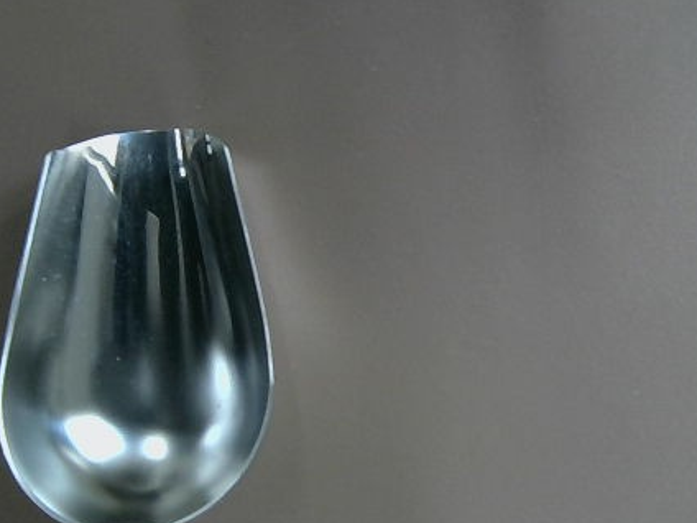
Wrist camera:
measured depth of the surface at x=97, y=155	30 cm
depth of the surface at x=285, y=522	32 cm
Euclidean the surface at x=372, y=191–the surface at x=285, y=522	14 cm
estimated depth of the surface at x=587, y=431	31 cm
the surface at x=372, y=191 camera range	31 cm
distance from camera to the surface at x=120, y=471	30 cm
the surface at x=641, y=285 distance from viewpoint	30 cm
line length the surface at x=587, y=431 to the surface at x=120, y=471	19 cm
